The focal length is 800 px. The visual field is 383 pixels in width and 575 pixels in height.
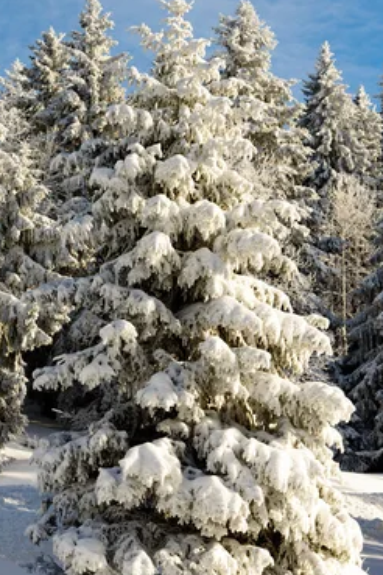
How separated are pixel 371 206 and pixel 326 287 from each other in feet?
13.2

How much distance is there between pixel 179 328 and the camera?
867cm

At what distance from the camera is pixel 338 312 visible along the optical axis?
36.9 m

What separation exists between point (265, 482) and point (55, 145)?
2402 centimetres

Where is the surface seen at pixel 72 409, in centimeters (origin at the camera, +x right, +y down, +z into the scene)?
(-368, 373, 2503)

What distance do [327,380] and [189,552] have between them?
19.5 meters

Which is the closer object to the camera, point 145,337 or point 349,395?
point 145,337

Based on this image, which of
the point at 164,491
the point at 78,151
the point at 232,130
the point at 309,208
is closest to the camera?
the point at 164,491

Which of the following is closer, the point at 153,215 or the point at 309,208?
the point at 153,215

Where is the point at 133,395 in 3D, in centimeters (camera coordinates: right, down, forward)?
(-64, 117, 888)

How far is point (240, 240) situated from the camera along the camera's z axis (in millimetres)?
8669

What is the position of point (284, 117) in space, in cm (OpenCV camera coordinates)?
(343, -628, 2932)

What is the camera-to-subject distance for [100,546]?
792 centimetres

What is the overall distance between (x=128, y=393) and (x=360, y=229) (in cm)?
2720

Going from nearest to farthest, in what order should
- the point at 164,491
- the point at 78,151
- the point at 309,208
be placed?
the point at 164,491, the point at 78,151, the point at 309,208

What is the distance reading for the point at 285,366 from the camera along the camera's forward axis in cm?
917

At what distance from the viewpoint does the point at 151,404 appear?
317 inches

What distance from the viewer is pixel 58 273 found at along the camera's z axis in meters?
25.2

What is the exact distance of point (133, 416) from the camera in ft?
29.5

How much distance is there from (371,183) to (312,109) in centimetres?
513

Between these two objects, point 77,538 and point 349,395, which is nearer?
point 77,538

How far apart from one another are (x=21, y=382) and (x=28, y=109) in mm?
16674

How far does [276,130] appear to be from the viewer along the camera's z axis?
92.9ft
